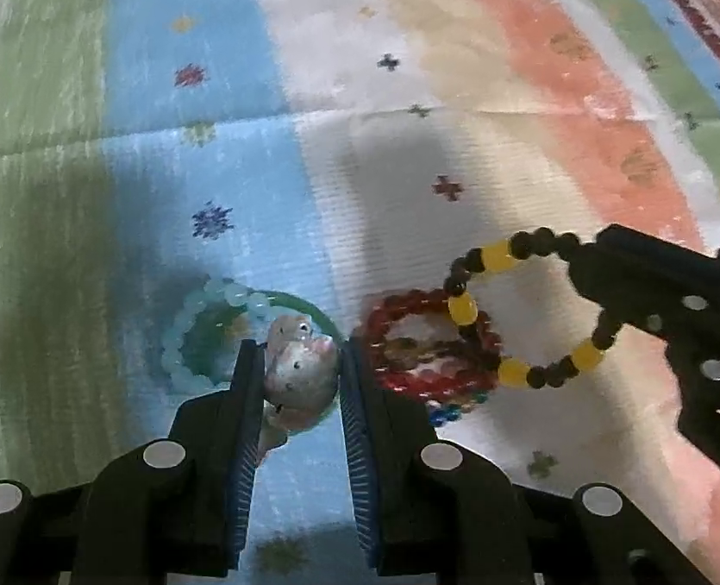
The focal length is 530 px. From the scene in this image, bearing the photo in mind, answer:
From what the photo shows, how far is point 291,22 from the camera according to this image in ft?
1.160

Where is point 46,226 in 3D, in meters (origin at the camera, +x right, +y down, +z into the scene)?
(-0.168, -0.032, 0.249)

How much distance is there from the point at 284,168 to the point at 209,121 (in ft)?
0.186

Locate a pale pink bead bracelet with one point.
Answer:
[298,368]

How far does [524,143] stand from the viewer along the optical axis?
35.7 centimetres

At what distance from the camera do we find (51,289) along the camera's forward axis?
0.238 metres

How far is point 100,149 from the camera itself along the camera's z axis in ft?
0.905

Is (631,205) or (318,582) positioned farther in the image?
(631,205)

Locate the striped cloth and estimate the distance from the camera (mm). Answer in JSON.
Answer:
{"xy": [465, 47], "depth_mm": 387}

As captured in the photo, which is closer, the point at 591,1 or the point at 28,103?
the point at 28,103

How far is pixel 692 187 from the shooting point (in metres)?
0.401

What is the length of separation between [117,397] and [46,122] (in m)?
0.178

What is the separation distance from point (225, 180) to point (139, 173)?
0.166 ft

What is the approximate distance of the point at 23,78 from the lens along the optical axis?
280 millimetres

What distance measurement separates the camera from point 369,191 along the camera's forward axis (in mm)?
307

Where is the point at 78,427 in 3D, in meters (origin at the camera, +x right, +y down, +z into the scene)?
(-0.128, 0.067, 0.217)

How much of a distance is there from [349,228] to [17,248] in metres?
0.185

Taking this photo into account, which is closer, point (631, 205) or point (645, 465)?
point (645, 465)

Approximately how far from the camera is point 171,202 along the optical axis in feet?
0.907
